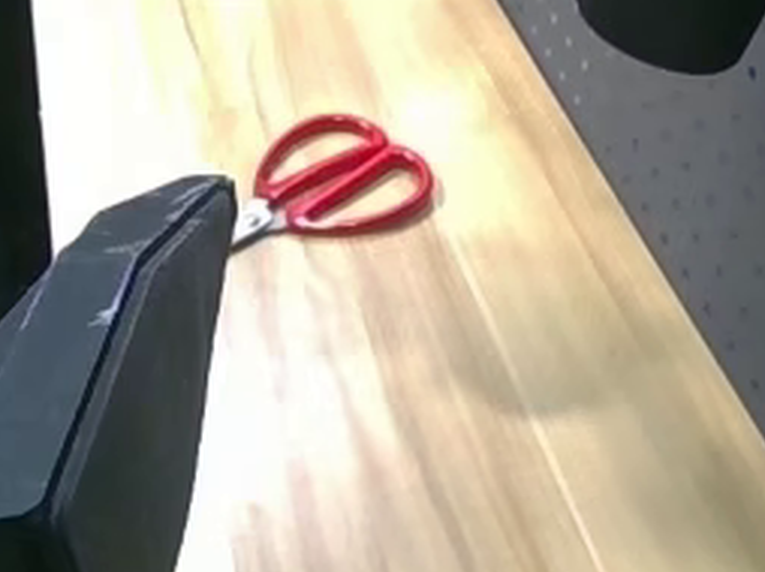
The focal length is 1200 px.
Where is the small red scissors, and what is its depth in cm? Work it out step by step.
Location: (299, 200)
Edges: (253, 185), (426, 164)
Size in the image = √((426 - 253)² + (185 - 164)²) = 174 px
Actual size ≈ 9.4 cm
Depth = focal length × actual size / size in the image = 1200 × 9.4 / 174 = 64.8 cm
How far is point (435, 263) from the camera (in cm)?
60.1
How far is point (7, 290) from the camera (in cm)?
103.2
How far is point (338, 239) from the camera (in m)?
0.605
